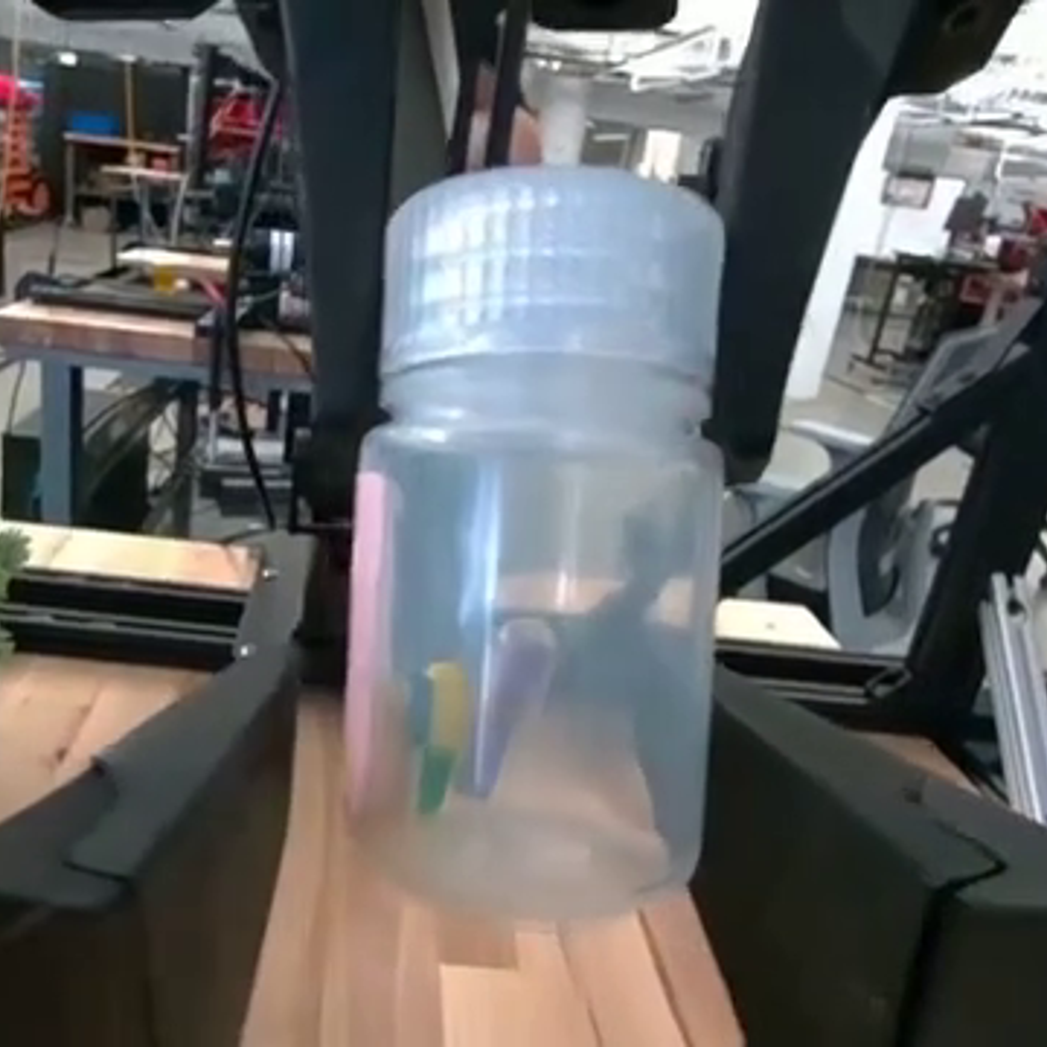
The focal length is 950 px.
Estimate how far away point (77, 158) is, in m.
4.97
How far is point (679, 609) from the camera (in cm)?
8.3
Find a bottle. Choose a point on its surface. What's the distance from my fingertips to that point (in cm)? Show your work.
Where the fingertips would meet: pixel (492, 696), depth ~ 11.0 cm
Bottle: pixel (536, 495), depth ~ 8.1 cm
Ahead = object depth - fingertip depth = 8.1 - 11.0 = -2.9 cm
Right of the fingertips ~ 0.1 cm
Down from the fingertips ~ -2.2 cm
Distance = sqrt(ahead**2 + right**2 + down**2) = sqrt((-2.9)**2 + 0.1**2 + (-2.2)**2) = 3.6 cm
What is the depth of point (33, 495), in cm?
177.4
